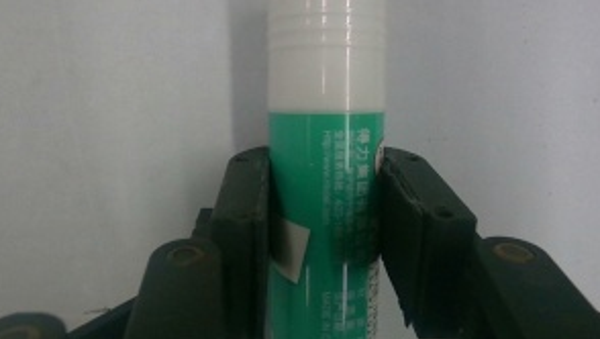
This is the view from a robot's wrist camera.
How far off is the spot at pixel (439, 123) from the spot at pixel (233, 52)? In millimetres, please. A rough figure will do.
around 57mm
What's farther from the viewpoint: the spot at pixel (233, 52) or the spot at pixel (462, 256)?
the spot at pixel (233, 52)
More than 210mm between the camera and the spot at pixel (564, 248)? (yes/no)
no
Now find how far the spot at pixel (215, 293) is from the spot at pixel (462, 256). In millimetres, please. A rough figure will do.
around 40mm
